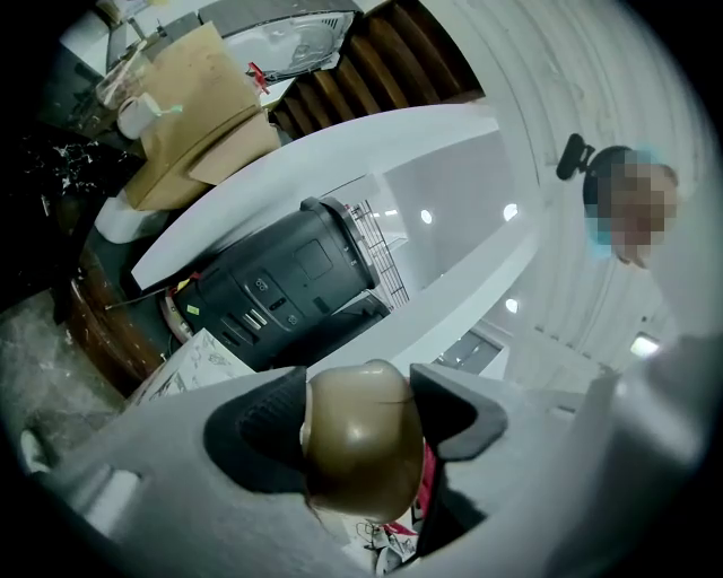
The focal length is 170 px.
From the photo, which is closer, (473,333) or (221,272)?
(221,272)

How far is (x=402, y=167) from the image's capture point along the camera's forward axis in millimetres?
4294

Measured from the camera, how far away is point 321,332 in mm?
1185

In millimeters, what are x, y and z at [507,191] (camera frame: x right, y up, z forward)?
(3243, 2128, 2804)

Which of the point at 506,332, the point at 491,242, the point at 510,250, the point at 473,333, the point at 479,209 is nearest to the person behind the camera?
the point at 510,250

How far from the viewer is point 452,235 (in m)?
4.576

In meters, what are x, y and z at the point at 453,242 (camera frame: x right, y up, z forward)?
(2.748, 1.343, 4.658)

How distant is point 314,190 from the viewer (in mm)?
1185

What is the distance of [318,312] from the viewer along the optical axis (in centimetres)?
85.2

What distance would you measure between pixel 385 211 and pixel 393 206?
0.315m

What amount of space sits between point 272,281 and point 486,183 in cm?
476.1

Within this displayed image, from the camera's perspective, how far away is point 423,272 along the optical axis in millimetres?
5859

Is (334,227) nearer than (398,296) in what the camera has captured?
Yes

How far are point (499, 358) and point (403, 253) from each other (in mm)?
4609

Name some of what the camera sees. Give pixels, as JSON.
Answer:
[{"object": "small brown bowl", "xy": [358, 434]}]

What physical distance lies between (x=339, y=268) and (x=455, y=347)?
5898 mm

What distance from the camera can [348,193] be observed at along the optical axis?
1789 mm

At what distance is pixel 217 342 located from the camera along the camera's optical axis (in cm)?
31.5
